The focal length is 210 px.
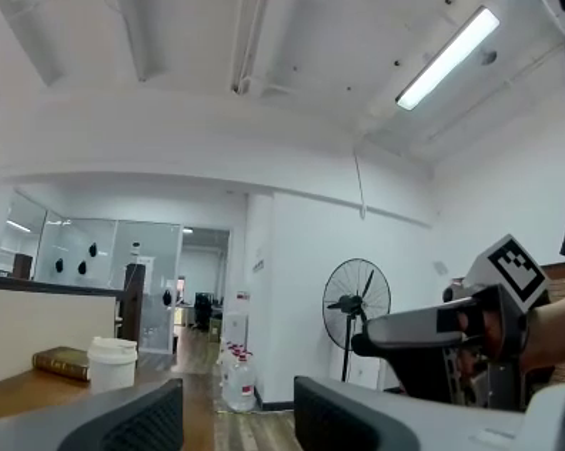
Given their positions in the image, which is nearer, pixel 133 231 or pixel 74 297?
pixel 74 297

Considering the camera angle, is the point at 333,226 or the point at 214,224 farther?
the point at 214,224

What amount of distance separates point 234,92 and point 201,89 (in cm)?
39.7

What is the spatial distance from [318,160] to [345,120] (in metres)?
0.842

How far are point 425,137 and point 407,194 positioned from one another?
2.903 ft

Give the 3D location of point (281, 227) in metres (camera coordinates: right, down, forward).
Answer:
(-0.006, 0.018, 2.128)

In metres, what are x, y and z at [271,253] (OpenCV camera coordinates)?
(-0.100, 0.264, 2.063)

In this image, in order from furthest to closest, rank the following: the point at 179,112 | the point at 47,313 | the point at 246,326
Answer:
the point at 246,326 → the point at 179,112 → the point at 47,313

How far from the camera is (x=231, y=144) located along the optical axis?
2247 millimetres

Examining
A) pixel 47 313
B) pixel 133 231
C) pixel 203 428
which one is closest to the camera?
pixel 203 428

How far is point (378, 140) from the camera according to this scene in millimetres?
3010

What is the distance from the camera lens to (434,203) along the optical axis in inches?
121.48

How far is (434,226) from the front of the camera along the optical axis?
2.957 m

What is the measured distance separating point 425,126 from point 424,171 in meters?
0.769

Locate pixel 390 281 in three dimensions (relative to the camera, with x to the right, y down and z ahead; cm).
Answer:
(127.6, 60.8, 238.7)

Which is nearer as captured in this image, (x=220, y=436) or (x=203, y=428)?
(x=203, y=428)

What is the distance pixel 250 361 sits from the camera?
173.7 centimetres

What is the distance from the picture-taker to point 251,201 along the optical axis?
3798mm

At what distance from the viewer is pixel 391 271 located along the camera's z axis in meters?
2.438

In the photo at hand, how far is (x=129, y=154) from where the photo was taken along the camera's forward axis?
6.130ft

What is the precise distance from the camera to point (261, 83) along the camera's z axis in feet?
7.619

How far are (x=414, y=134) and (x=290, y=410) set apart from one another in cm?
367.5

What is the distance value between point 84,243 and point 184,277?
2166 millimetres
